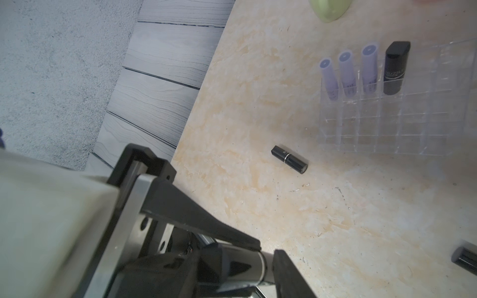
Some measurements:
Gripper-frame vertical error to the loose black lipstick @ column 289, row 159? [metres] Down 0.055 m.
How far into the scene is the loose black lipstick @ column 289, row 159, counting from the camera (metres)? 0.317 m.
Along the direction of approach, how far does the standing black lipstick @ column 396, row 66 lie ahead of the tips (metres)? 0.162 m.
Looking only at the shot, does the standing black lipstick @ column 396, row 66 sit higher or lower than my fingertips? Higher.
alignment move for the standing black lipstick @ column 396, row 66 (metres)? Right 0.189 m, then up 0.091 m.
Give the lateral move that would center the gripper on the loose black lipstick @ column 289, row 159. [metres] Right 0.098 m.
